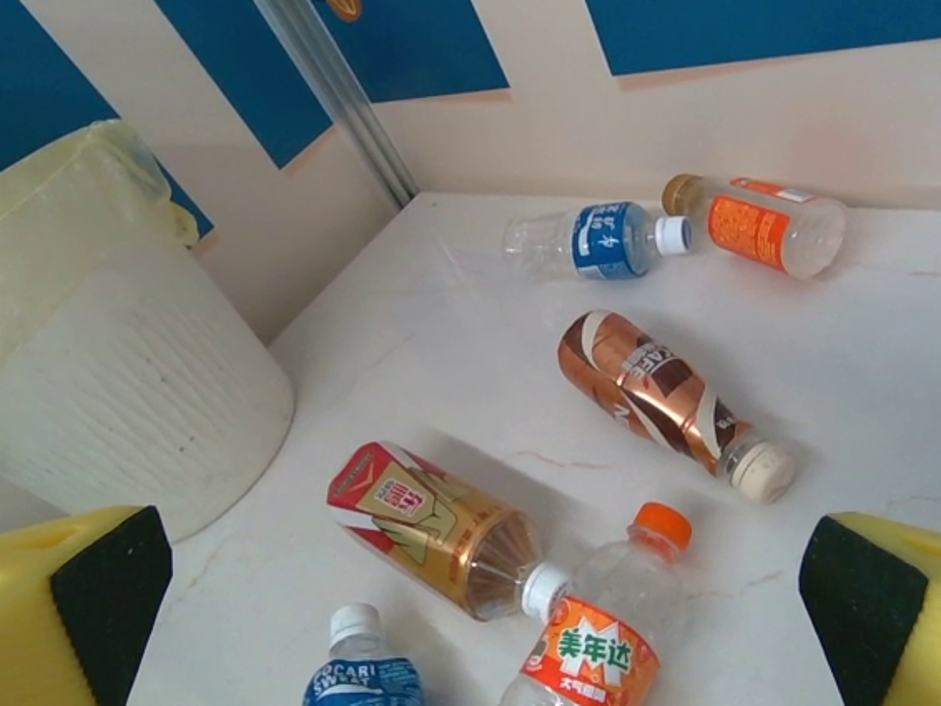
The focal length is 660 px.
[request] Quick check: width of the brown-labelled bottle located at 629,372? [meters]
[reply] 0.048 m
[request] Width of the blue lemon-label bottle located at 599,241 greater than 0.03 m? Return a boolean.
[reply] True
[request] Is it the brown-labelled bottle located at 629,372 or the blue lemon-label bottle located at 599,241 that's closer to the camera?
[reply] The brown-labelled bottle
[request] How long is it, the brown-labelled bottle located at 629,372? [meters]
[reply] 0.165 m
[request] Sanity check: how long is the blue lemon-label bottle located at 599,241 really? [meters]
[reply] 0.162 m
